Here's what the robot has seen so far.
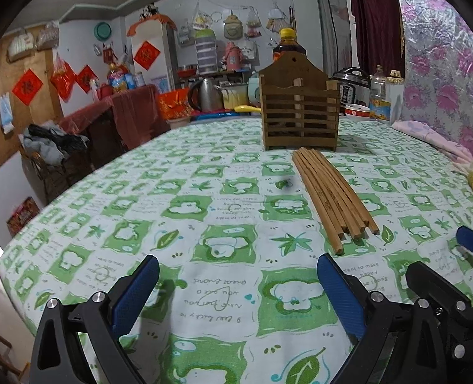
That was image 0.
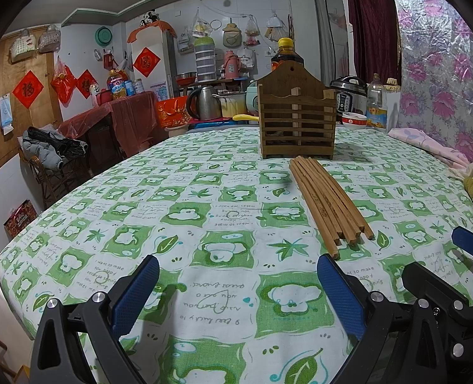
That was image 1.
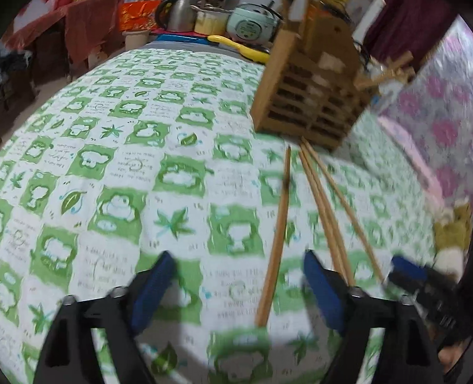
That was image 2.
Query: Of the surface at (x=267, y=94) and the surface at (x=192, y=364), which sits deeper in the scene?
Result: The surface at (x=267, y=94)
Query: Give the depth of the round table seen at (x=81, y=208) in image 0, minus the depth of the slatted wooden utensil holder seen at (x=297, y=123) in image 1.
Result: -4.7 in
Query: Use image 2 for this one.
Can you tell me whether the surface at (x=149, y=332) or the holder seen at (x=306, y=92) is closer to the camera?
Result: The surface at (x=149, y=332)
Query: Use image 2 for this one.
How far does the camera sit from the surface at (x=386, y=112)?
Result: 24.7 in
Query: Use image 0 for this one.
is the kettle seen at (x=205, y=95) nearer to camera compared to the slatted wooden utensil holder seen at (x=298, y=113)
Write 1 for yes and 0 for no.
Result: 0
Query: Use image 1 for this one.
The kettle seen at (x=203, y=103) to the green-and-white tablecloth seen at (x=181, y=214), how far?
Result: 41.8 in
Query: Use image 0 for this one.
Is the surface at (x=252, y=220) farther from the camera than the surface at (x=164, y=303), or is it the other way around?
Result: The surface at (x=252, y=220)
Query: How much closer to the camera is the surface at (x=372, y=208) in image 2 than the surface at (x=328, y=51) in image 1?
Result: 57.9 in
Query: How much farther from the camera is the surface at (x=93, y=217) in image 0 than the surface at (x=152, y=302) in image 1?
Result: 3.3 in
